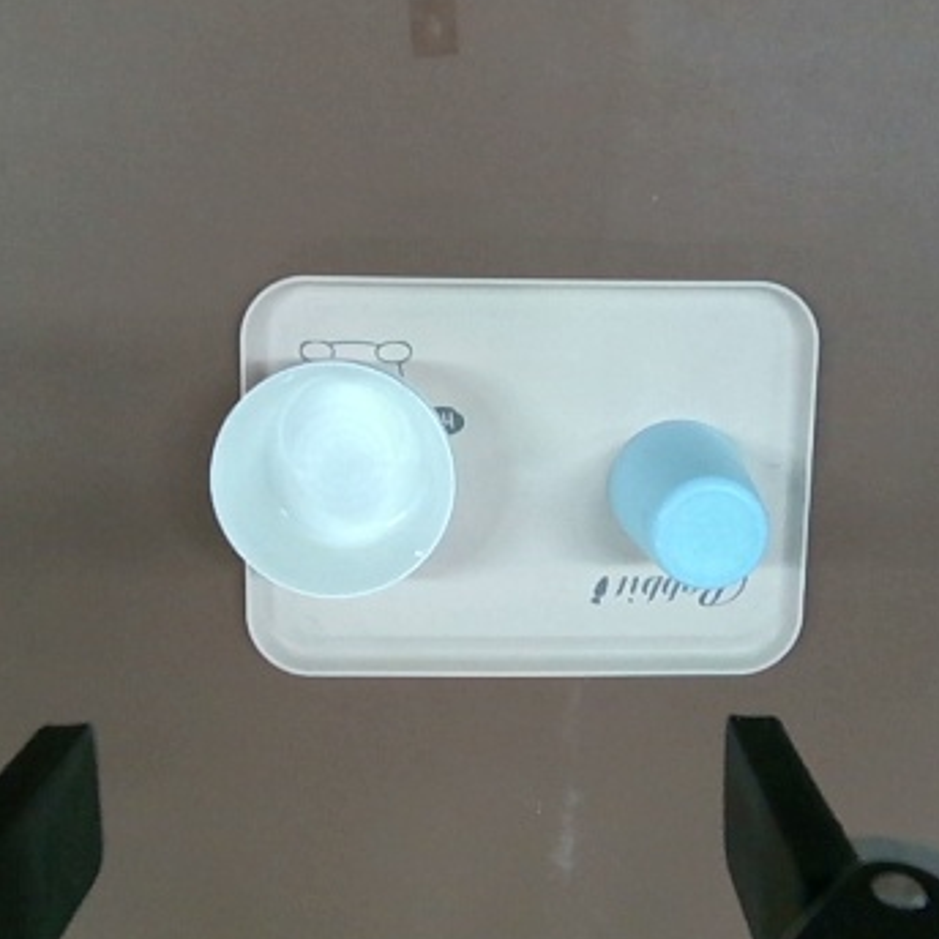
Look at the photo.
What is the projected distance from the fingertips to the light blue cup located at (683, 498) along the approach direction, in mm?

323 mm.

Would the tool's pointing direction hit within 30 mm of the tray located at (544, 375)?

Nope.

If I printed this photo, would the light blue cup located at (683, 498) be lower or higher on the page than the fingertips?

Higher.

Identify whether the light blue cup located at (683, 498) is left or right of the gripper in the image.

Right.

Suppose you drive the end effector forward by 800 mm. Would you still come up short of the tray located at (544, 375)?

Nope.

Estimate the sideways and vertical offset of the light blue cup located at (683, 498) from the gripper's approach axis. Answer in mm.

Right: 102 mm; down: 39 mm.

